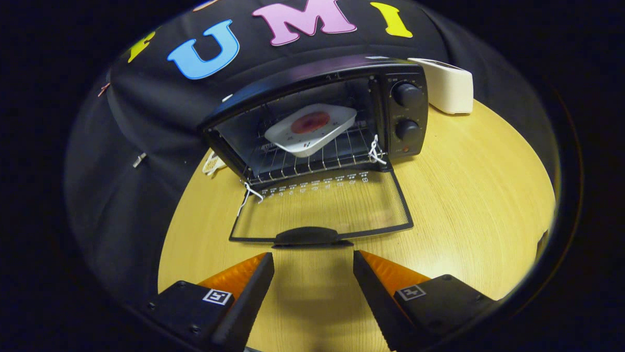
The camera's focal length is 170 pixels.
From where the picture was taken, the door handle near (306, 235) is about 20 cm away.
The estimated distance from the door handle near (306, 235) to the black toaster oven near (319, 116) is 23 cm.
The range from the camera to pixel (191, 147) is 67 cm.
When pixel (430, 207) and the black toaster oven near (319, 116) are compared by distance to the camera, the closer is pixel (430, 207).
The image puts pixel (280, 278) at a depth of 20 cm.
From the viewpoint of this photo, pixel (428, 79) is 30 cm away.
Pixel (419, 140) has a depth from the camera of 22 cm.
